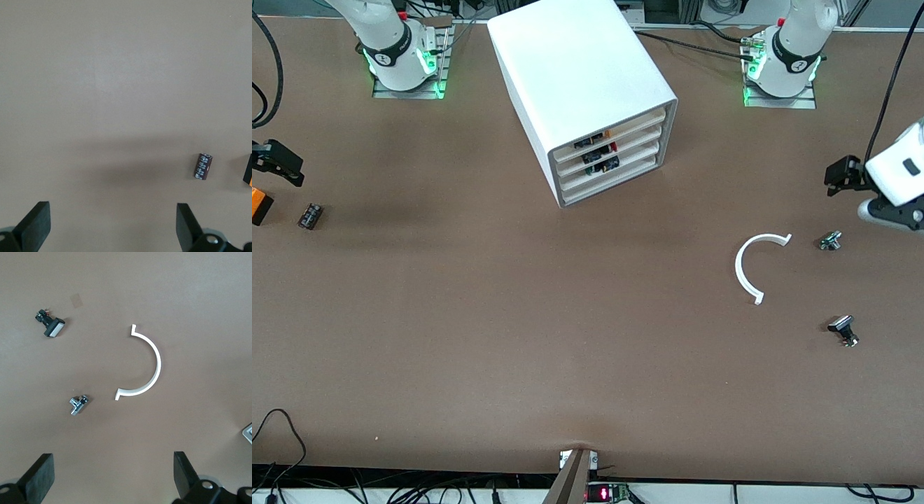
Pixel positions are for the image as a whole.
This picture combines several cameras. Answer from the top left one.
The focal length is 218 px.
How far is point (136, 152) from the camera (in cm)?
55.0
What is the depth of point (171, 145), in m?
0.549
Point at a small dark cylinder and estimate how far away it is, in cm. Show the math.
Location: (204, 166)
Opposite edges: (199, 178), (206, 153)
Apparent size = sqrt((206 - 199)**2 + (178 - 153)**2) = 26 px
Actual size ~ 6.4 cm
Depth = focal length * actual size / apparent size = 218 * 6.4 / 26 = 53.7 cm
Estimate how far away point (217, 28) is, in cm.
51.2
